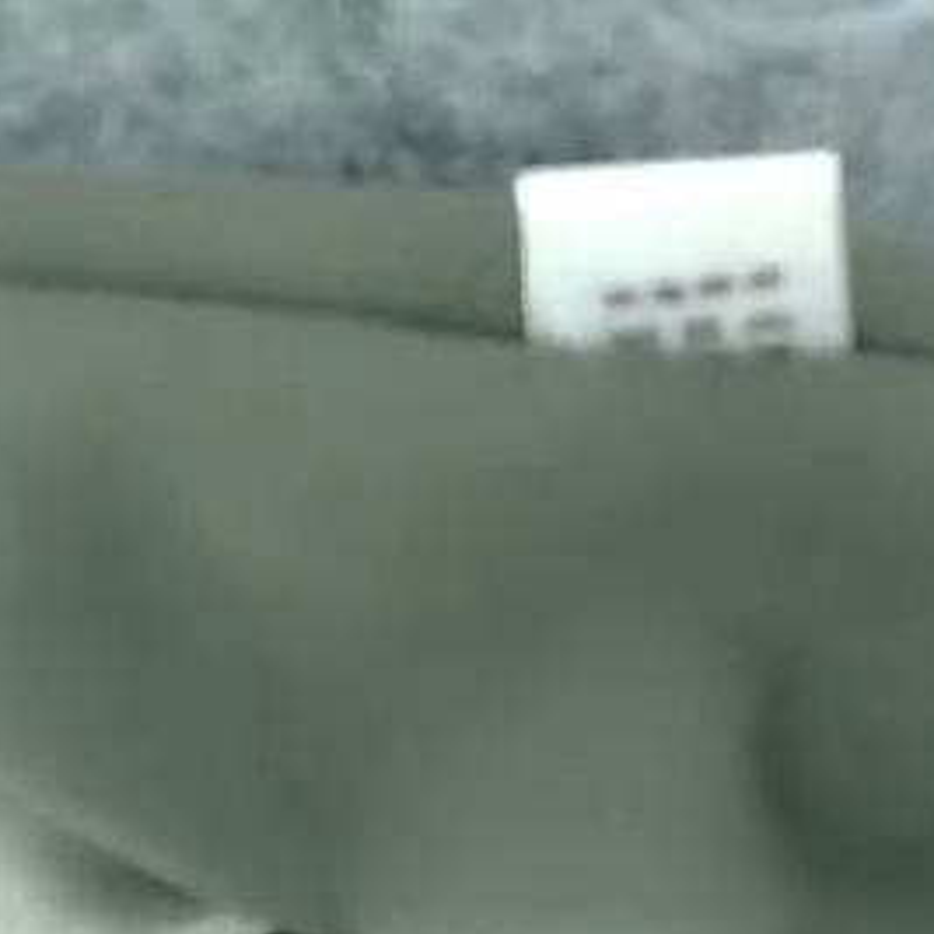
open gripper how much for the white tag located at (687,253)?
approx. 0.4 inches
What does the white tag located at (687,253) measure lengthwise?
approx. 0.7 inches
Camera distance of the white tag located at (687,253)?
approx. 3.5 inches
